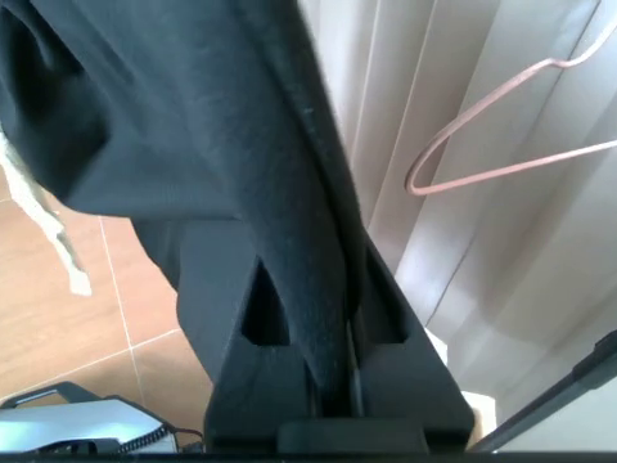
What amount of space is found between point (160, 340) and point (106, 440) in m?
0.426

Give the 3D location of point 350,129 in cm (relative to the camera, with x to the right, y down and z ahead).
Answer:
(12.2, -30.1, 123.0)

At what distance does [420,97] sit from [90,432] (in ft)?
3.326

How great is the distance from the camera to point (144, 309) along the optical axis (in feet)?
4.204

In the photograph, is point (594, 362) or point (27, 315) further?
point (27, 315)

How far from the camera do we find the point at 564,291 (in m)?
0.792

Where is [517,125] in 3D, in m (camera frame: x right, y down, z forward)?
(0.373, -0.190, 0.757)

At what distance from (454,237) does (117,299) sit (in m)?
1.029

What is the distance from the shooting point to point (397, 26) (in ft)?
2.995

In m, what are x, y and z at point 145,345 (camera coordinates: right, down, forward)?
(-0.491, 0.345, 1.205)

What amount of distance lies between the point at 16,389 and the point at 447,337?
49.16 inches

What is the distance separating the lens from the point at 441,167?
88.5cm

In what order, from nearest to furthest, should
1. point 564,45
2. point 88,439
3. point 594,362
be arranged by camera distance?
point 594,362 < point 564,45 < point 88,439

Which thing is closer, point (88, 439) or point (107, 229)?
point (88, 439)

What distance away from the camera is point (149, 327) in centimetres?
124.5

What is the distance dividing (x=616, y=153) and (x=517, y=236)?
33.6 cm

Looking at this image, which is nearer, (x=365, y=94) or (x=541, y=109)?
(x=541, y=109)

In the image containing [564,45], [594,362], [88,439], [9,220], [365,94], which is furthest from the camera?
[9,220]

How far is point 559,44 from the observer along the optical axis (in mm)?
633

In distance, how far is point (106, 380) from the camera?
1.122m

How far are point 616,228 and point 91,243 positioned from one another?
1.462m

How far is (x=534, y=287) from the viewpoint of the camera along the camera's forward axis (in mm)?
822

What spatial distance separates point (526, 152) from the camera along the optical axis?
78.3 cm
